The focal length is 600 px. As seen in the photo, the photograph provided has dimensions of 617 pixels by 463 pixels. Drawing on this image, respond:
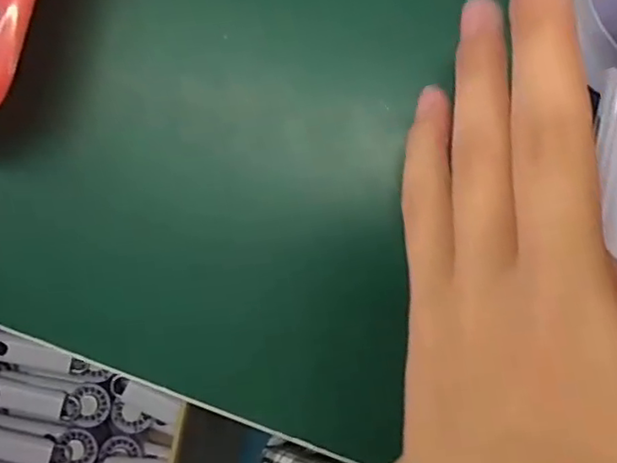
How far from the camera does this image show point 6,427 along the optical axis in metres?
0.808

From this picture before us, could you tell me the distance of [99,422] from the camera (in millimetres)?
834

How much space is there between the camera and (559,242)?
13.5cm

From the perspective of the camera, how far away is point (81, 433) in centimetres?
82.9

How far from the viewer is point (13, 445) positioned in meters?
0.811

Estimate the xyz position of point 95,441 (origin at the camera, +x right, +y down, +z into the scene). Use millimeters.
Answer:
(-290, 286, 834)

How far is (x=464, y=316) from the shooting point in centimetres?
15.2

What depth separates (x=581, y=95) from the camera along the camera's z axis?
136 mm

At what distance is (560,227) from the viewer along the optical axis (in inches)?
5.30

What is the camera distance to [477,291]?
0.152 m
